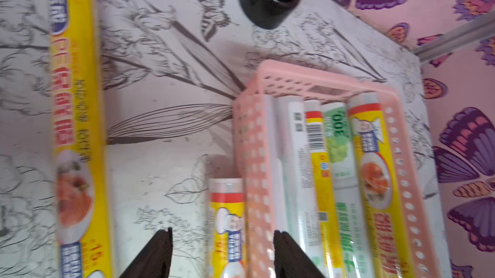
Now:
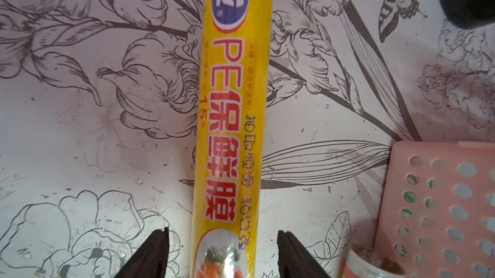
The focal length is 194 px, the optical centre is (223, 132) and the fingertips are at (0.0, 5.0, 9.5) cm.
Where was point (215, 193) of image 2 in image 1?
[58, 128]
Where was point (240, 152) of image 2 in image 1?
[73, 100]
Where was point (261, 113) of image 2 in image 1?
[90, 78]
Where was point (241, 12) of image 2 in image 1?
[65, 24]
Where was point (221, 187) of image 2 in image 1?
[61, 123]
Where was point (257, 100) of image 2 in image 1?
[84, 71]
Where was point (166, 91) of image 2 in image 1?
[36, 84]
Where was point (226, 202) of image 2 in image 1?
[65, 132]
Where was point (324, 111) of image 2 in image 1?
[171, 87]
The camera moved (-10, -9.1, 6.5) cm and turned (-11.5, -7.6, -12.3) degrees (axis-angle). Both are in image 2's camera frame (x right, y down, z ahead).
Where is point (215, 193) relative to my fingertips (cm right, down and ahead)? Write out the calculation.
Same point in image 1: (58, 128)
Lens distortion: small
With the camera's turn undone = (58, 128) rotated by (11.5, 7.6, 12.3) degrees = (101, 60)
Disparity in y = 60 - 193 = -133 px
Pixels from centre = 60 - 132 = -72 px
Depth = (focal length * move down - pixels from centre * move ahead) / disparity = (194 * (-9.1) - (-72) * 6.5) / (-133) = (-1765.4 - (-468)) / (-133) = -1297.4 / (-133) = 9.8 cm
Right of the camera ~ -0.4 cm
Down from the camera ~ 2.9 cm
Offset = (right, down, depth) - fingertips = (-0.4, 2.9, 9.8) - (0.0, 5.0, 9.5) = (-0.4, -2.1, 0.3) cm
Between the fingers? maybe
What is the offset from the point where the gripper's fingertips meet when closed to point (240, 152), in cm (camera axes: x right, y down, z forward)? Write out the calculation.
Same point in image 1: (73, 100)
Lens distortion: small
With the camera's turn undone = (73, 100) rotated by (11.5, 7.6, 12.3) degrees = (116, 34)
Disparity in x = 116 - 240 = -124 px
Pixels from centre = 116 - 223 = -107 px
Depth = (focal length * move right - pixels from centre * move ahead) / disparity = (194 * (-10) - (-107) * 6.5) / (-124) = (-1940 - (-695.5)) / (-124) = -1244.5 / (-124) = 10.0 cm
Right of the camera = (x - centre x) * depth / focal length = (240 - 223) * 10.0 / 194 = 0.9 cm
Down from the camera = (y - centre y) * depth / focal length = (152 - 132) * 10.0 / 194 = 1.0 cm
Offset = (right, down, depth) - fingertips = (0.9, 1.0, 10.0) - (0.0, 5.0, 9.5) = (0.9, -4.0, 0.5) cm
Between the fingers? no
